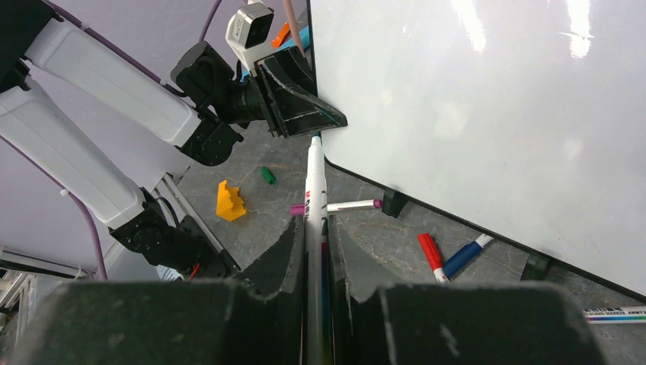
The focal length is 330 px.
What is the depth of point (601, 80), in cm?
20.2
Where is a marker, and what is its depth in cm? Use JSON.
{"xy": [469, 251], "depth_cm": 30.7}
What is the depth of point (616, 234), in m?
0.22
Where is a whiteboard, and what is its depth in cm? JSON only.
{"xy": [485, 90], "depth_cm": 26.1}
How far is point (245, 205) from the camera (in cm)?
55.5
